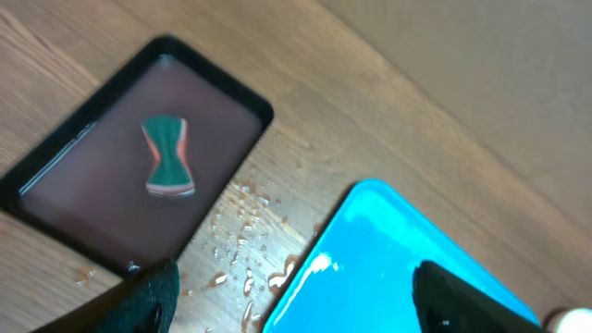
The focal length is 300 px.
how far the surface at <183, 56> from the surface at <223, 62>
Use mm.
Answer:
Best guess: 61 mm.
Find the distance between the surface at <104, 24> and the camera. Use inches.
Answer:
Close to 16.0 in.
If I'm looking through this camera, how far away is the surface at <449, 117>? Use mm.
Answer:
Roughly 591 mm.
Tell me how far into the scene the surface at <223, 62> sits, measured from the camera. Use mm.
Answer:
The surface at <223, 62> sits about 452 mm away.
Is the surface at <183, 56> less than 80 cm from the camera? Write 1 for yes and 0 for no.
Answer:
1
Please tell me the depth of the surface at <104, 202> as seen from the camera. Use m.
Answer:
I'd say 0.343 m.
